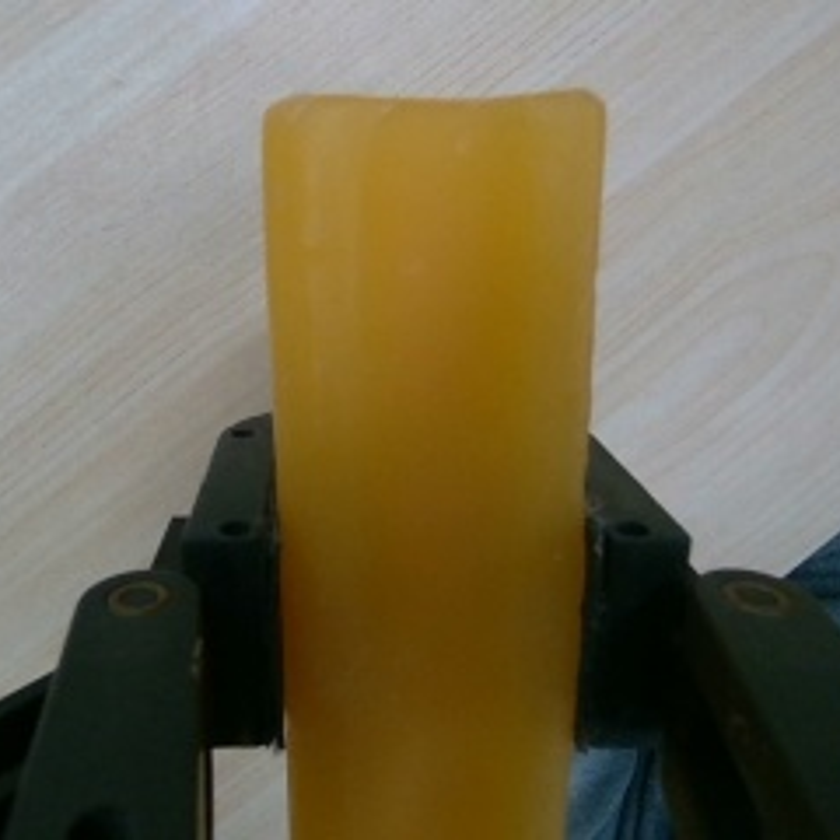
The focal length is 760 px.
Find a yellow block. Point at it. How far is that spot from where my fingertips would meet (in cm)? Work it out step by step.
Where the fingertips would meet: pixel (404, 470), depth ≈ 11.4 cm
Yellow block: pixel (435, 197), depth ≈ 6.8 cm
Ahead = object depth - fingertip depth = 6.8 - 11.4 = -4.6 cm
Right of the fingertips ≈ -0.1 cm
Down from the fingertips ≈ -2.7 cm
Total distance = sqrt(ahead^2 + right^2 + down^2) = sqrt((-4.6)^2 + (-0.1)^2 + (-2.7)^2) = 5.3 cm
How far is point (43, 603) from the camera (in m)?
0.178
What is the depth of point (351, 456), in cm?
7.5
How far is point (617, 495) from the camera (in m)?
0.084
